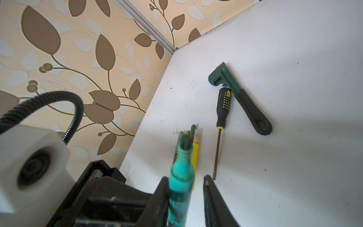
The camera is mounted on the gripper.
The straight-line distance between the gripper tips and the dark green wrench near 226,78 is 28.2 centimeters.
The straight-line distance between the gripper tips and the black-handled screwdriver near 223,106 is 21.3 centimeters.
